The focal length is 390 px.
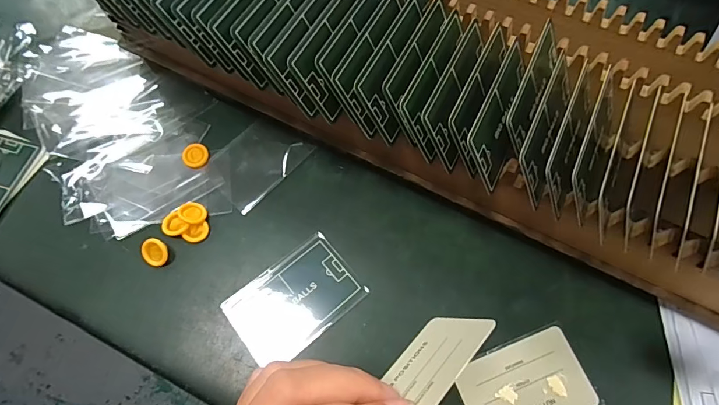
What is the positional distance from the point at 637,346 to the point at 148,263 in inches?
13.96

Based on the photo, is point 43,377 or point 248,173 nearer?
point 248,173

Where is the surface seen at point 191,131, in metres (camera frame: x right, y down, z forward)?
(-0.142, -0.060, 0.331)

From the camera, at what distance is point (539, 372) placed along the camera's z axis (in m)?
0.267

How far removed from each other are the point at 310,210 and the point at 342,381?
0.569 ft

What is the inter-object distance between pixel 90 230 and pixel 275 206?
14.0 centimetres

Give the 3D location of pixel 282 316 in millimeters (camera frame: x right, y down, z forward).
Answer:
(-54, 80, 277)

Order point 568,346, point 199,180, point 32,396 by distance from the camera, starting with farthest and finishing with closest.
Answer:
point 32,396
point 199,180
point 568,346

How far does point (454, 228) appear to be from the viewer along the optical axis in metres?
0.303

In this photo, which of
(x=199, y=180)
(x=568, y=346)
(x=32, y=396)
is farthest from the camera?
(x=32, y=396)

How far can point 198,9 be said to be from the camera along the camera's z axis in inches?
9.60

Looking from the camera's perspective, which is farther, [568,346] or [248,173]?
[248,173]

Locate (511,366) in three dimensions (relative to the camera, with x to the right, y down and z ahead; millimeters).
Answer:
(104, 112, 269)

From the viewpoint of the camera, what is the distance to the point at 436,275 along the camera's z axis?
29.1cm

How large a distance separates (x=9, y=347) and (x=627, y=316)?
4.174 feet

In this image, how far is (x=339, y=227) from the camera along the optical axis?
12.17 inches

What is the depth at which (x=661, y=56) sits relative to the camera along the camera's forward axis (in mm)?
295

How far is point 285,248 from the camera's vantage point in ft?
0.984

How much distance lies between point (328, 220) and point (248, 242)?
0.210 ft

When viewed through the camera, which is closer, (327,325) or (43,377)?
(327,325)

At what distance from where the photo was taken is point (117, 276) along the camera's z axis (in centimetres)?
28.9

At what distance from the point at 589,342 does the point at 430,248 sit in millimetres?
129

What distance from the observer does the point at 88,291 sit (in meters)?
0.286
